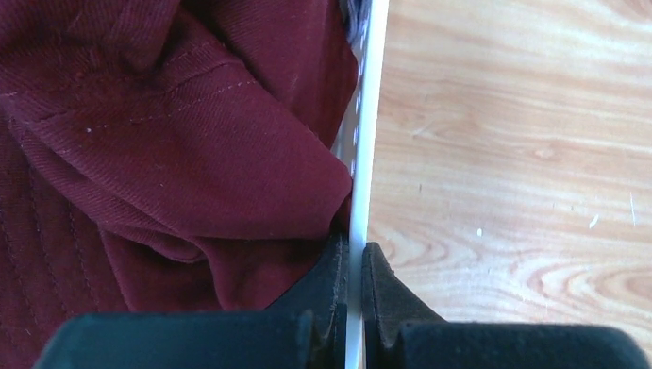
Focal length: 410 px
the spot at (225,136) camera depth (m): 0.142
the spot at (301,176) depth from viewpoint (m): 0.140
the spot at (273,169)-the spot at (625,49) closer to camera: spot at (273,169)
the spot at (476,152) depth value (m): 0.214
